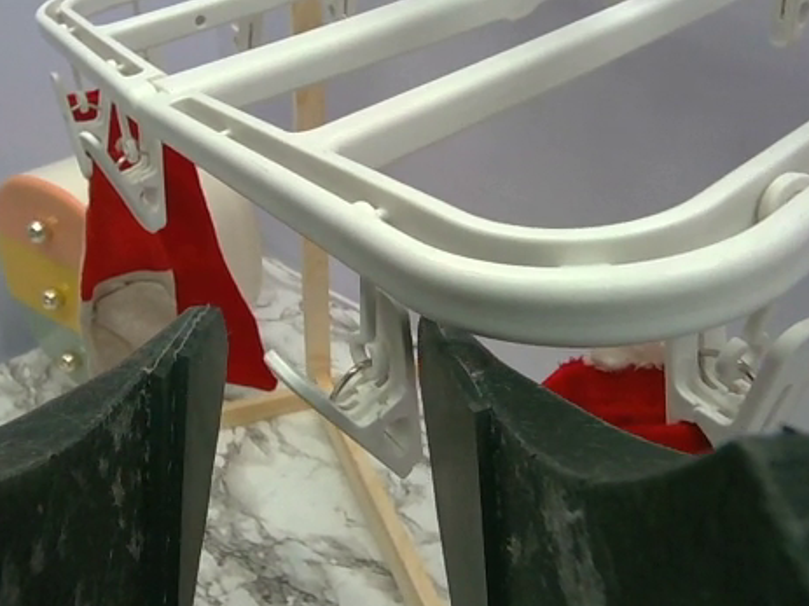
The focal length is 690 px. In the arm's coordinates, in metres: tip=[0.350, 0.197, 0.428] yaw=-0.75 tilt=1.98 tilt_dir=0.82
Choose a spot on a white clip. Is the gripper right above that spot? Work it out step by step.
White clip: at (371, 404)
Going straight down, the gripper lands at: (317, 325)
Gap right in the picture ≈ 0.012 m
Gap up in the picture ≈ 0.002 m
Picture right, in the arm's axes = (cos(yaw), sin(yaw)) = (cos(-0.75), sin(-0.75)) = (0.732, -0.682)
Picture up, in the arm's axes = (-sin(yaw), cos(yaw)) = (0.682, 0.732)
Move = gap right × picture right + gap up × picture up = 0.012 × (0.732, -0.682) + 0.002 × (0.682, 0.732) = (0.010, -0.007) m
Goal = tip + move = (0.350, 0.197) + (0.010, -0.007) = (0.360, 0.190) m
Length of the move = √(0.010² + (-0.007)²) = 0.012 m
Lined up (within 0.02 m)? 0.012 < 0.02, so yes
